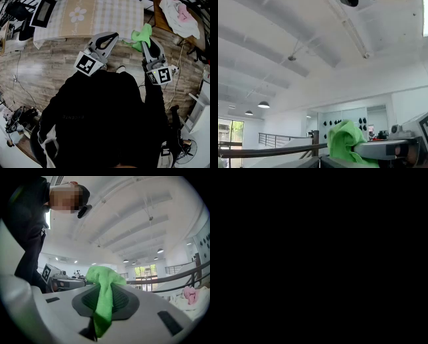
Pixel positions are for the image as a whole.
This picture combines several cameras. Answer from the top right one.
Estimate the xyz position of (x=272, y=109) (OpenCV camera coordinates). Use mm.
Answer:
(-2928, 1376, 5310)

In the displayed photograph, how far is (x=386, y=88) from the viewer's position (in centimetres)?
249.4

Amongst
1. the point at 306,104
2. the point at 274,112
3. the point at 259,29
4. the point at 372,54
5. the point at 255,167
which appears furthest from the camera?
the point at 274,112

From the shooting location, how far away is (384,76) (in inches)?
104.47

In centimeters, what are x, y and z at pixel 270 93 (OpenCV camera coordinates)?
(-297.4, 46.8, 526.3)

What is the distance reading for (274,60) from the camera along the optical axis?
339.2cm

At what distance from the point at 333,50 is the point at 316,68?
115.9cm

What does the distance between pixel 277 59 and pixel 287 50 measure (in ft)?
1.821

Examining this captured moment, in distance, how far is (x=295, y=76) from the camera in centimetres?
441.4

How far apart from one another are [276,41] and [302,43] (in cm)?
80.3

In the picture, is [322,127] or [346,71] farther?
[322,127]

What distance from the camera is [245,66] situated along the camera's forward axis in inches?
139.53

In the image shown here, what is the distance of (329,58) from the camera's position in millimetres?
3529

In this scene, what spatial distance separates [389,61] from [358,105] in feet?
8.129

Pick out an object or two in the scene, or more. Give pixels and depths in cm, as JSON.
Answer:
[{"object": "green cloth", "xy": [345, 143], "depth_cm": 15.0}]

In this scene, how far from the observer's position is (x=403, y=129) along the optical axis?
6.83 inches

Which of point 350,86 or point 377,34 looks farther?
point 350,86

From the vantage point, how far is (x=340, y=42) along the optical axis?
9.597 ft
